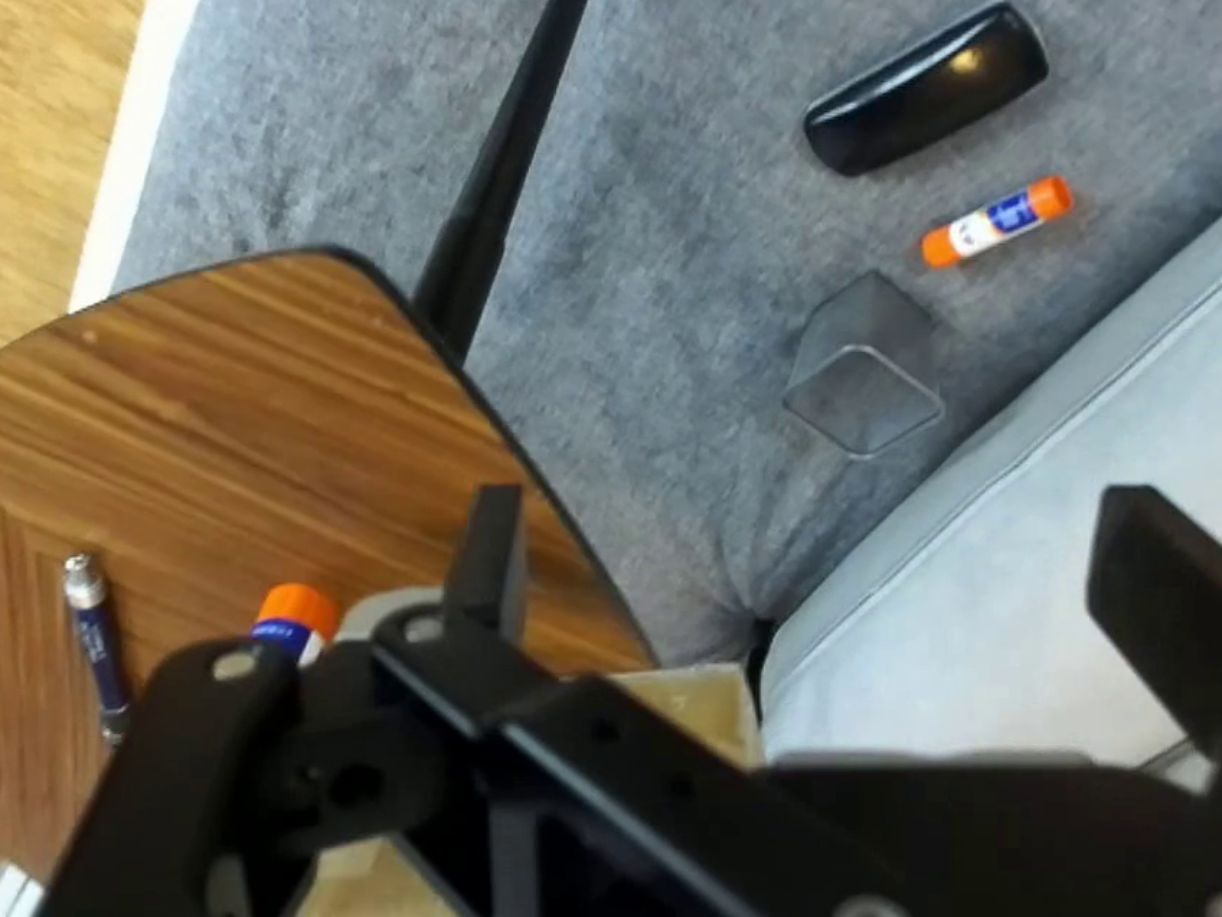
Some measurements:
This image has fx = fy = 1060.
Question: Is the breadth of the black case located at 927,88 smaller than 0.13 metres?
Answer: Yes

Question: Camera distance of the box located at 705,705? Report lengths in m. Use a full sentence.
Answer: The depth of the box located at 705,705 is 0.379 metres.

